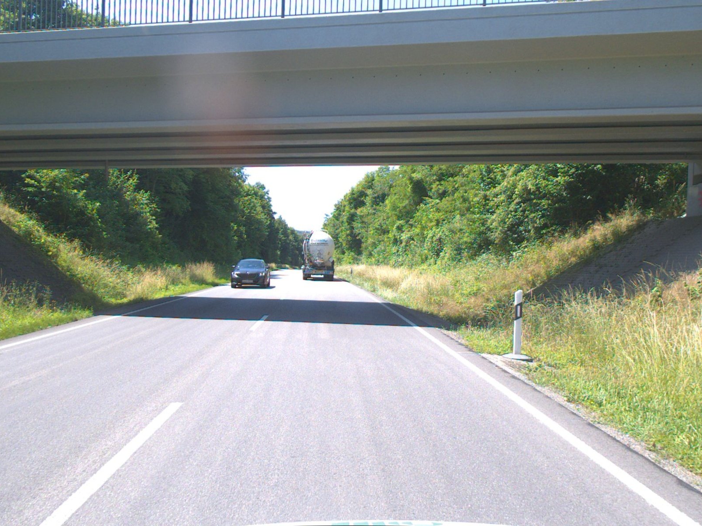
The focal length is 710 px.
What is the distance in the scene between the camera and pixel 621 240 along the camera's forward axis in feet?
79.4

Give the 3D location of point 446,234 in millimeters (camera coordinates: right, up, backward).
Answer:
(5835, 1646, -43037)

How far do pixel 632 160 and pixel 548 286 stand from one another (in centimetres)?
487

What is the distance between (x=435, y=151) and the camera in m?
22.6

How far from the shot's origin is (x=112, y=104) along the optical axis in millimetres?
20202

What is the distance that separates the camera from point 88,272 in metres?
30.1

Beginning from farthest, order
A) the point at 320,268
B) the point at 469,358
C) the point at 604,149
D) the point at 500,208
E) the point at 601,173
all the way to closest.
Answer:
the point at 320,268
the point at 500,208
the point at 601,173
the point at 604,149
the point at 469,358

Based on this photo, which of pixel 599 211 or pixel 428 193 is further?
pixel 428 193

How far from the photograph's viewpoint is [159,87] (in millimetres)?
20013

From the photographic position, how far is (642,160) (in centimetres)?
2355

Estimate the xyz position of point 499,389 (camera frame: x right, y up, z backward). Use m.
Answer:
(1.79, -1.46, -8.54)

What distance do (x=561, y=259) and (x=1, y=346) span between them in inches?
763

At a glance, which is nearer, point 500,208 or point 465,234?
point 500,208

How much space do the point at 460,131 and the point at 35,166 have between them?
57.4 ft

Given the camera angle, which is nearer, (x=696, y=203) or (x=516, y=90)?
(x=516, y=90)

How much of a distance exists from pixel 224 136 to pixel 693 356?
15.8 metres

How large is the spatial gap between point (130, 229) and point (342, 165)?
69.4 ft

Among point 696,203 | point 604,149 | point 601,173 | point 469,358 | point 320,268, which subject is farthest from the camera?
point 320,268

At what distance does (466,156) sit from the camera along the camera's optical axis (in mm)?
24658

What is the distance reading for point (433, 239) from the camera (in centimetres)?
4852

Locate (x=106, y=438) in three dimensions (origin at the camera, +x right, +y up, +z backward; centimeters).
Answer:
(-210, -143, -607)

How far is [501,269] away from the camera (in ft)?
90.2

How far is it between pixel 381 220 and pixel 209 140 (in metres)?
54.5
